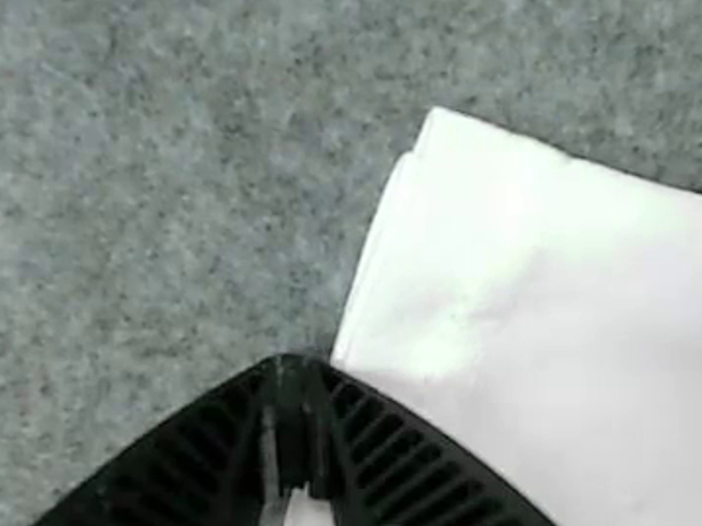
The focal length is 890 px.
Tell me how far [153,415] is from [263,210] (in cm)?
3.3

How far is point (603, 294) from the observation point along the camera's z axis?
119 millimetres

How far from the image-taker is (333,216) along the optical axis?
12.3cm

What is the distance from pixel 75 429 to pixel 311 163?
5.1 centimetres

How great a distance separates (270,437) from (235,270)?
2.4 cm

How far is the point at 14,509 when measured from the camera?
129 millimetres

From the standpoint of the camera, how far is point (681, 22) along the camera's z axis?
0.391 ft

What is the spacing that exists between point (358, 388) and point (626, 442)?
1.47 inches

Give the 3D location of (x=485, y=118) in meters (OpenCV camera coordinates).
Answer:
(0.018, -0.020, 0.121)

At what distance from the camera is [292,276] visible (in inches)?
4.88

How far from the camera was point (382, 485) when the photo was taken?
10.0 cm

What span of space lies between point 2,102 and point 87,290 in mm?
28

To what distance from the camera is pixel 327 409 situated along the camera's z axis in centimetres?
11.2

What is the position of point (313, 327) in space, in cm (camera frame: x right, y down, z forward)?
(-0.5, 0.9, 12.4)

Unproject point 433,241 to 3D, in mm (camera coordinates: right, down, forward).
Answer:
(11, -3, 120)

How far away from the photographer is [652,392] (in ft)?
0.395

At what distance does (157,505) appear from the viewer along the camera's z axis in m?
0.098

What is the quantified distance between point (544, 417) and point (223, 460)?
44 mm
